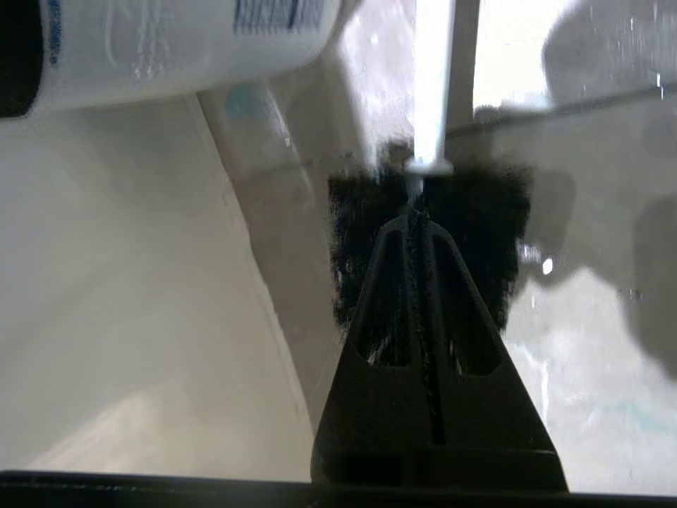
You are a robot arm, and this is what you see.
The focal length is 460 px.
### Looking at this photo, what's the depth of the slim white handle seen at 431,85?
19.5 centimetres.

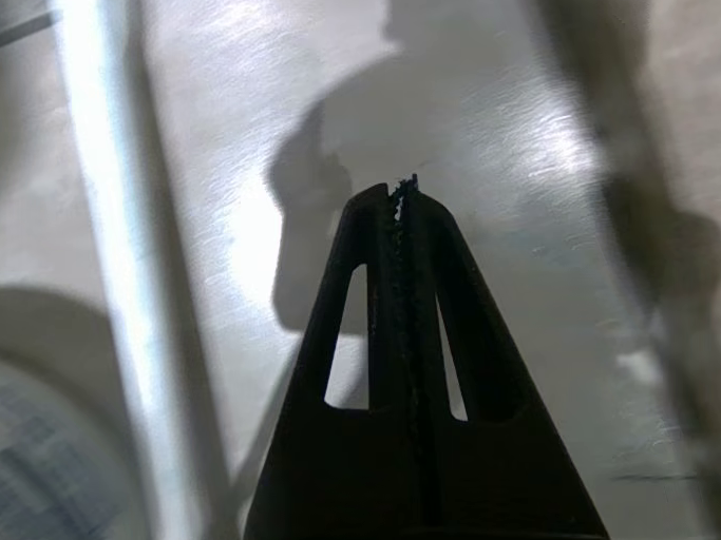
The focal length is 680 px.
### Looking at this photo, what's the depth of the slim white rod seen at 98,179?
19.6 centimetres.

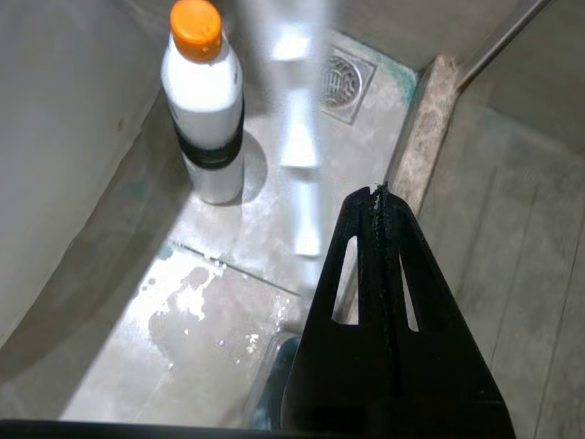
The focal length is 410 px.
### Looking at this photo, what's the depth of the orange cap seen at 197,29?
26.6 centimetres.

